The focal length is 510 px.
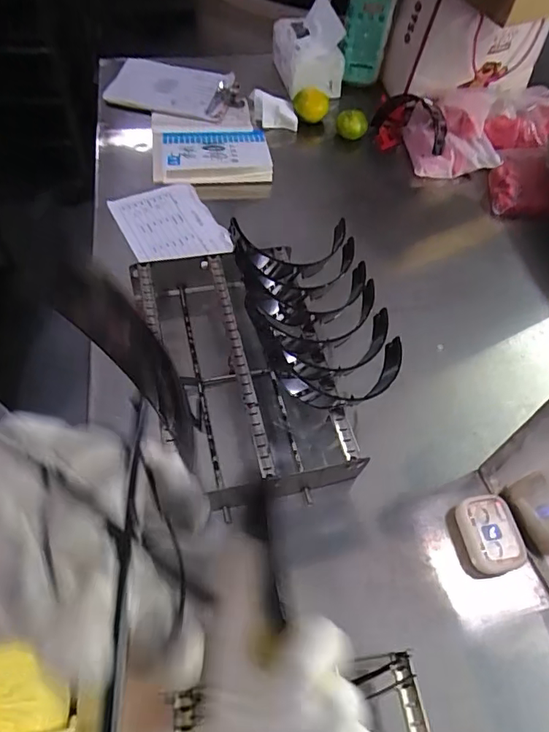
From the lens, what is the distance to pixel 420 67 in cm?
90.8

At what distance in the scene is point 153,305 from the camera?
0.676 m

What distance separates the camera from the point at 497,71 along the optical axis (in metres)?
0.921

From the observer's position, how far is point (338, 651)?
0.712 ft

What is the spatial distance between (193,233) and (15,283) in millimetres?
1073

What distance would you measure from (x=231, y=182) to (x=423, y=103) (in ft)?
1.115

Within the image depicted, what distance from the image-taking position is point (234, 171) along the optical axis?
2.555 ft

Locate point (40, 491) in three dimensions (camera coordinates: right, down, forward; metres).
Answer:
(-0.075, 0.040, 0.164)

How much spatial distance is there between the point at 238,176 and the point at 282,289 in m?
0.275

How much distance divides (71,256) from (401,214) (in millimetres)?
994

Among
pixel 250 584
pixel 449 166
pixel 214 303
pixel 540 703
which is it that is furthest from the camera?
pixel 449 166

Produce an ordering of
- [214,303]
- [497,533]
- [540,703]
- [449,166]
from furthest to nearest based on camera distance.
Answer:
[449,166] > [214,303] > [497,533] > [540,703]

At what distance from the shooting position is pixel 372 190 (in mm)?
910

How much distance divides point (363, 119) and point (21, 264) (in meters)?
1.113

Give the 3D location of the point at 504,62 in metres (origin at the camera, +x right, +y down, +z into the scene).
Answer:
(0.409, -0.540, 0.908)

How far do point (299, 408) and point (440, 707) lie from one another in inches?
11.89

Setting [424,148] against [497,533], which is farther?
[424,148]

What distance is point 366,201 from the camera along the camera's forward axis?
35.61 inches

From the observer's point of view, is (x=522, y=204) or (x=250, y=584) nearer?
(x=250, y=584)

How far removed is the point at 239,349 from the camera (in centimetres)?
57.1

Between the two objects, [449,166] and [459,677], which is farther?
[449,166]

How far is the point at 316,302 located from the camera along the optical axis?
0.613m

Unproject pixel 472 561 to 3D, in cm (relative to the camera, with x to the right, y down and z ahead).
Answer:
(20.2, 20.0, 52.8)
